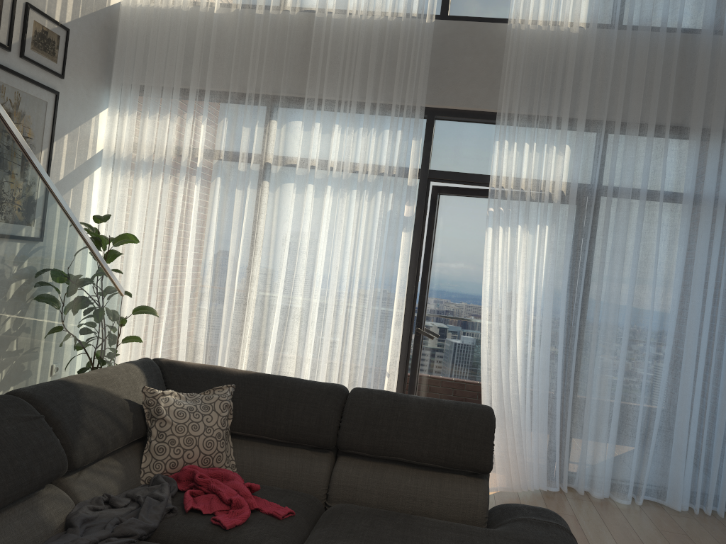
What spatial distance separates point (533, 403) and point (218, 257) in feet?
7.74

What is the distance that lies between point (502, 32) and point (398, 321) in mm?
2123

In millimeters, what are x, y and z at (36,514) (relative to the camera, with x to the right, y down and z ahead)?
(-953, 709, 1835)

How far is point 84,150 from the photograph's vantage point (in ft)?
14.7

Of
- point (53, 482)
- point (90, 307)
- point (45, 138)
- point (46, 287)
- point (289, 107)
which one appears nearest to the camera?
point (53, 482)

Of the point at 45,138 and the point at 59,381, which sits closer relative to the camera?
the point at 59,381

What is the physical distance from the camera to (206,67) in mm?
4591

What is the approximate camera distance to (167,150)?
4486 millimetres

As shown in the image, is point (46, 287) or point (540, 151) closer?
point (46, 287)

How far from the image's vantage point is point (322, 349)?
4.33 metres

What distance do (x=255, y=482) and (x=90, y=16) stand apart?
3.50 m

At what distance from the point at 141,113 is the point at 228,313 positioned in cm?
158

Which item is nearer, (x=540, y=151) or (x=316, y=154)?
(x=540, y=151)

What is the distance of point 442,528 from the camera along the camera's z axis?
2.26 m

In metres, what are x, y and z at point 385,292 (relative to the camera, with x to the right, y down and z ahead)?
(0.15, 0.14, 4.25)

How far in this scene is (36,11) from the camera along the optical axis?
3833mm

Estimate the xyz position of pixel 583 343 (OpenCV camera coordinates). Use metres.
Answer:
(1.46, 0.48, 4.17)

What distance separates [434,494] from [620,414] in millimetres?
2128

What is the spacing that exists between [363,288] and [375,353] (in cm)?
46

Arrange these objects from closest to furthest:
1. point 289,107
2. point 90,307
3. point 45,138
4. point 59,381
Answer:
1. point 59,381
2. point 90,307
3. point 45,138
4. point 289,107

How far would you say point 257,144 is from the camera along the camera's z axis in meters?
4.42

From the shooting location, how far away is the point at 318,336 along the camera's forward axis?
4.36m

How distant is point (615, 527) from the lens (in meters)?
3.59
